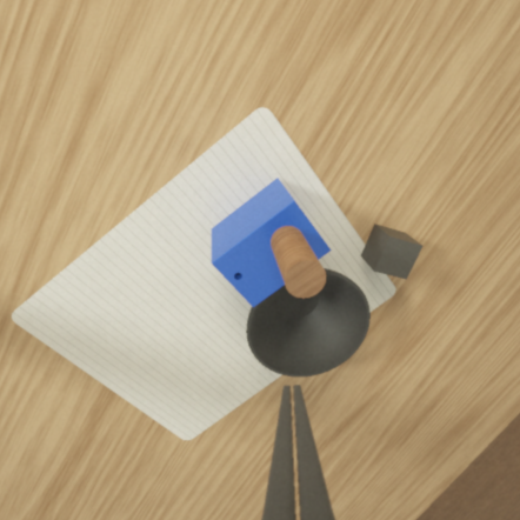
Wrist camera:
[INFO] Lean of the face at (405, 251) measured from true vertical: 90 deg
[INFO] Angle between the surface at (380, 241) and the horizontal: 89 deg
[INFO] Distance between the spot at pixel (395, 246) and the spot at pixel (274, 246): 138 millimetres
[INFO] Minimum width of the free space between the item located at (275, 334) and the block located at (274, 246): 7 millimetres
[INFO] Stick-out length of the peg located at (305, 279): 62 millimetres
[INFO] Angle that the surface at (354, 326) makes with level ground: 65 deg
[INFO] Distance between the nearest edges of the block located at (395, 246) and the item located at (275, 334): 22 millimetres
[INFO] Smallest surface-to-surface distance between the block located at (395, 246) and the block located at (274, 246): 66 millimetres
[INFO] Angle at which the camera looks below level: 65 deg
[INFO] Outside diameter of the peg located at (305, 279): 25 millimetres
